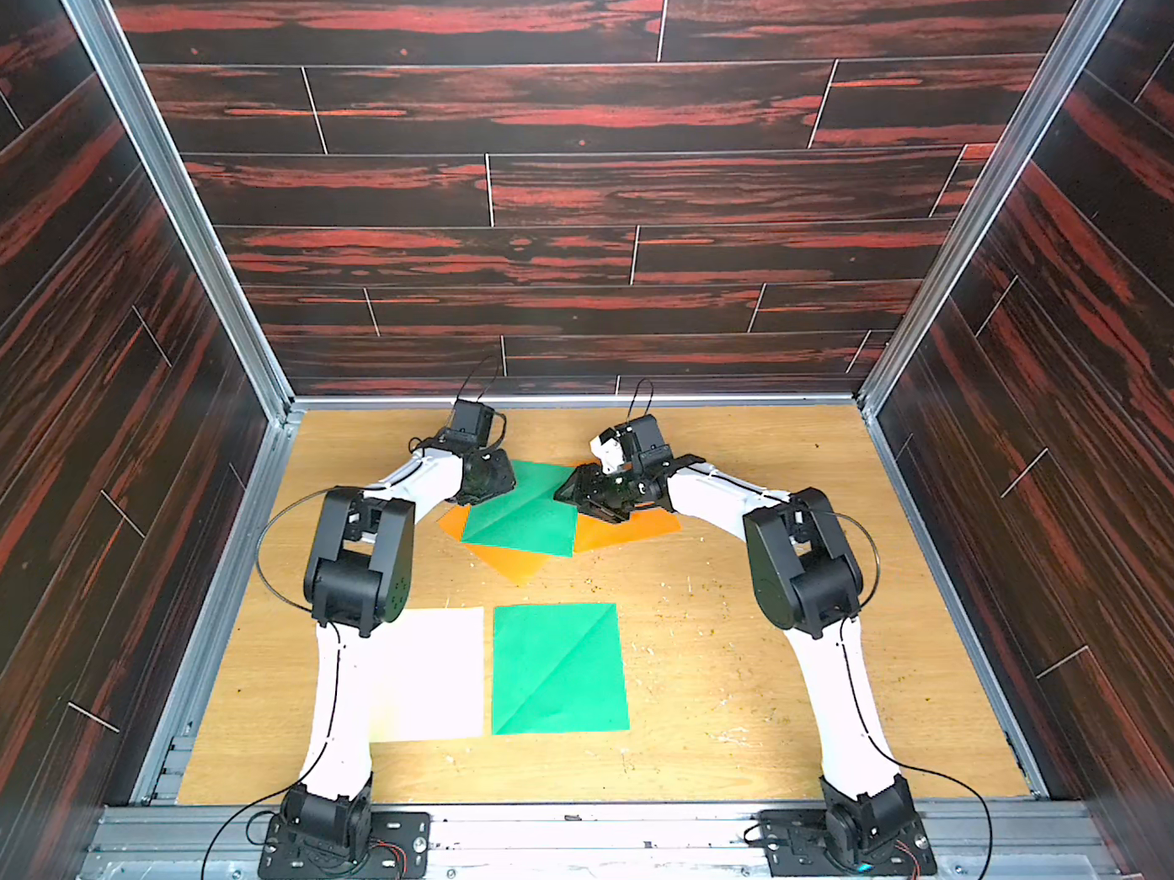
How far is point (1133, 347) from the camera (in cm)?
69.9
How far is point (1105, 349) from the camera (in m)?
0.732
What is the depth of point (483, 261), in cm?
100.3
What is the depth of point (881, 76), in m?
0.796
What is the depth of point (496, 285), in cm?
104.5
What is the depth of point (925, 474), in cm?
109.8
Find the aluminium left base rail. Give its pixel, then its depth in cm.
(161, 781), 82.3 cm
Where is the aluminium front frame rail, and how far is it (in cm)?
(138, 857), 74.2 cm
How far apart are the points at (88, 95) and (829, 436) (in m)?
1.253
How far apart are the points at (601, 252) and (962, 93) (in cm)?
51.6
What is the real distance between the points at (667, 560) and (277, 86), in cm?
87.4
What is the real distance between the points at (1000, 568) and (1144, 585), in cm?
22.9
